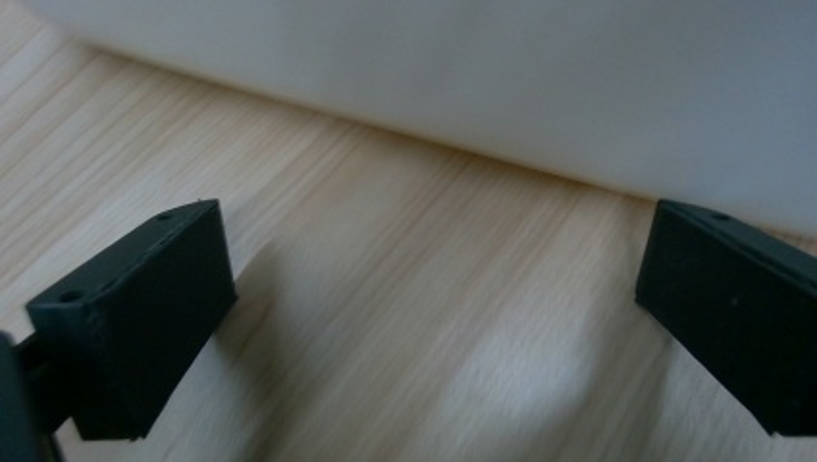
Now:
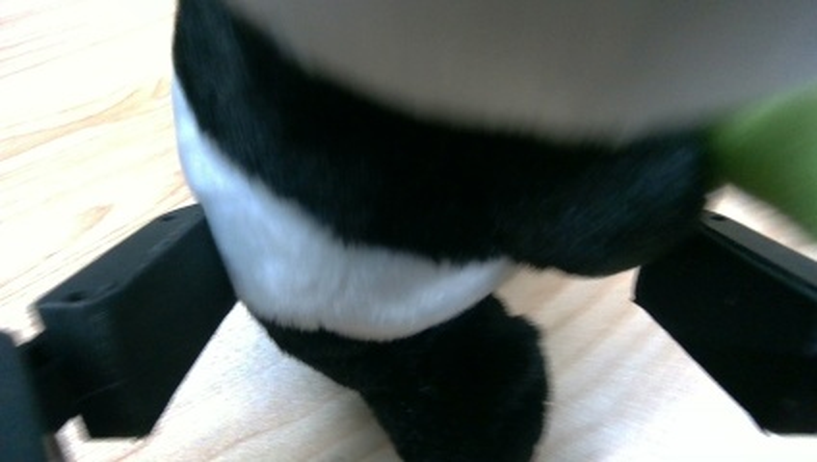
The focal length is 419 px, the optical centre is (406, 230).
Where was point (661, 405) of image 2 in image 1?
out of view
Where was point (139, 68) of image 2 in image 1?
out of view
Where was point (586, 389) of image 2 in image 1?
out of view
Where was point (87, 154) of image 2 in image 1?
out of view
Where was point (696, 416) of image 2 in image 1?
out of view
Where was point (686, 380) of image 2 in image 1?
out of view
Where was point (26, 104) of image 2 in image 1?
out of view
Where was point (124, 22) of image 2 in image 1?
out of view
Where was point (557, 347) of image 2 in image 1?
out of view
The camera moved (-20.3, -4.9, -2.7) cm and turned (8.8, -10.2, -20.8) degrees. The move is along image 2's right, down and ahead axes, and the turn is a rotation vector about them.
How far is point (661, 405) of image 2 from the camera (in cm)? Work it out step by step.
Match in image 1: out of view, so can't triangulate
Depth by eye ≈ 13.1 cm
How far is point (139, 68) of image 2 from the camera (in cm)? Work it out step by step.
Match in image 1: out of view, so can't triangulate
Depth by eye ≈ 21.0 cm
